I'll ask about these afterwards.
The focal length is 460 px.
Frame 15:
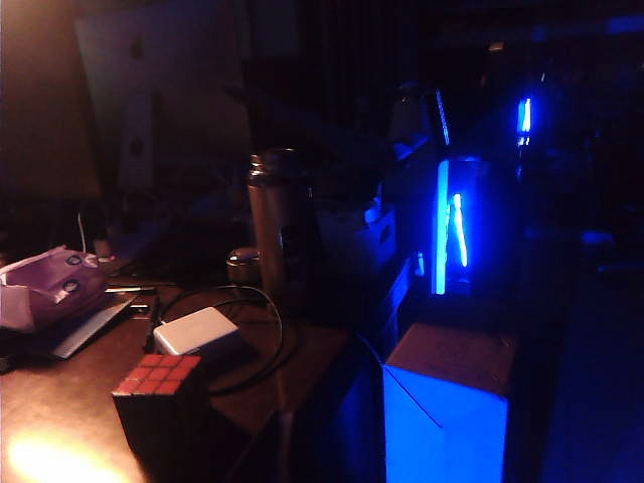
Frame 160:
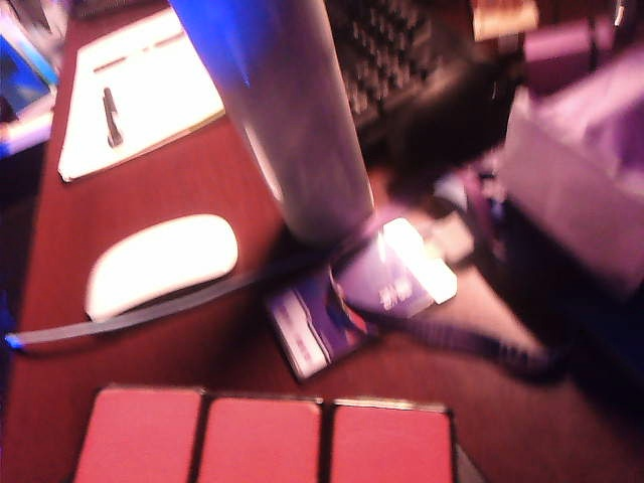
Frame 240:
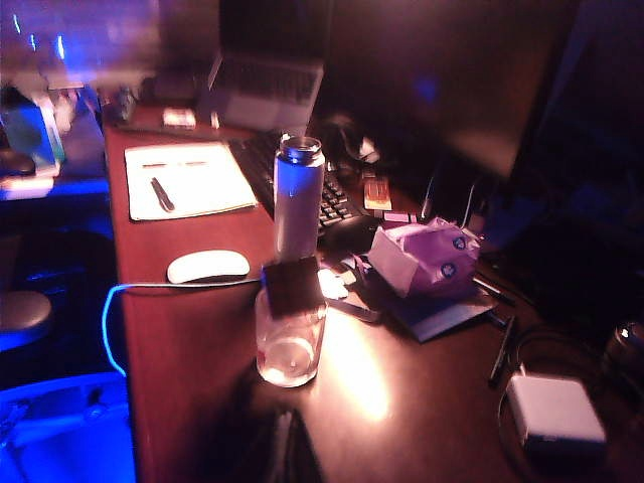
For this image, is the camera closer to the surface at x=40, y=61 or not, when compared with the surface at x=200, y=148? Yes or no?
no
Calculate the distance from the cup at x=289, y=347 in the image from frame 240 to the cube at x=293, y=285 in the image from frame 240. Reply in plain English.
2.9 inches or so.
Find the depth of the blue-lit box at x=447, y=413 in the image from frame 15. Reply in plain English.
The depth is 16.8 inches.
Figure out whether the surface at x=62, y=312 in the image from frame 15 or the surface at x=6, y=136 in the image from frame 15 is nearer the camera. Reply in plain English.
The surface at x=62, y=312 in the image from frame 15 is closer.
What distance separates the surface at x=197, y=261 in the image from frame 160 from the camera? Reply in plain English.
Close to 12.7 inches.
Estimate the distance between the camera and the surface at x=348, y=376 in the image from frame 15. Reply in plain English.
20.9 inches or so.
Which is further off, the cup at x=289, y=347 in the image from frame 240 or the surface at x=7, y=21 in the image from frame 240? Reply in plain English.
The surface at x=7, y=21 in the image from frame 240 sits farther back.
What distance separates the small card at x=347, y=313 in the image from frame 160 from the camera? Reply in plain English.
10.7 inches, roughly.
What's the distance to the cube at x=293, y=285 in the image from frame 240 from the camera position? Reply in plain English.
Roughly 18.0 inches.
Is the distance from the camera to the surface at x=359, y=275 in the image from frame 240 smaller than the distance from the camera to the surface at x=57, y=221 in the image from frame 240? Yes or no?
yes
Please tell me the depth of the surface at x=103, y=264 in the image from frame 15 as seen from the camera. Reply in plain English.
Close to 30.9 inches.
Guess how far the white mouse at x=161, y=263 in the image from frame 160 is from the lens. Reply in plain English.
12.9 inches or so.
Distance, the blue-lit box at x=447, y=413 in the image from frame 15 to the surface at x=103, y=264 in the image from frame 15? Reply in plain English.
Roughly 24.5 inches.
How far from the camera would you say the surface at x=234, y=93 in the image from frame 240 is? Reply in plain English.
Roughly 48.6 inches.
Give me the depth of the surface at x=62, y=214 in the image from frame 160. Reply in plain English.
Its depth is about 16.6 inches.
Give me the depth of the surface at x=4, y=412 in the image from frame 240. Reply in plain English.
The depth is 34.0 inches.
